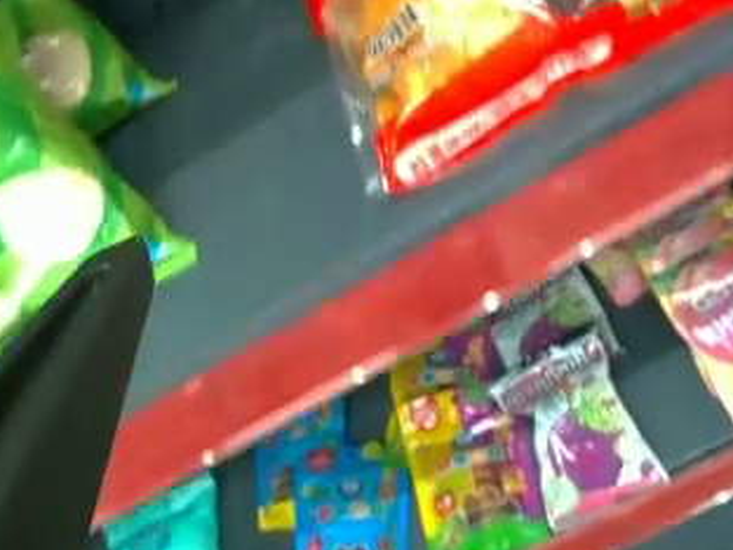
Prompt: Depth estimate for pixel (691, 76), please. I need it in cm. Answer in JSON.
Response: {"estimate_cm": 31.3}

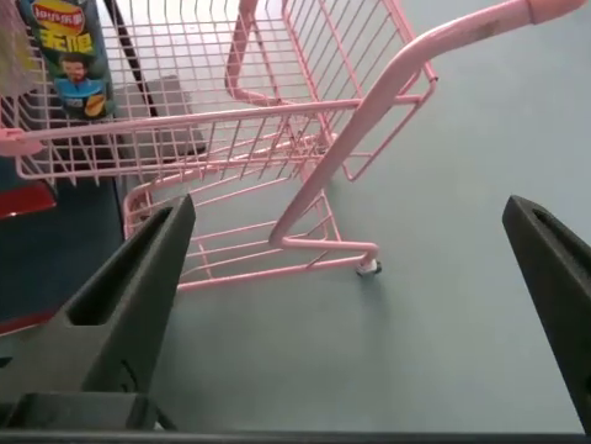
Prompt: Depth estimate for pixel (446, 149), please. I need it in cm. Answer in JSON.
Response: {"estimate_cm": 138.8}

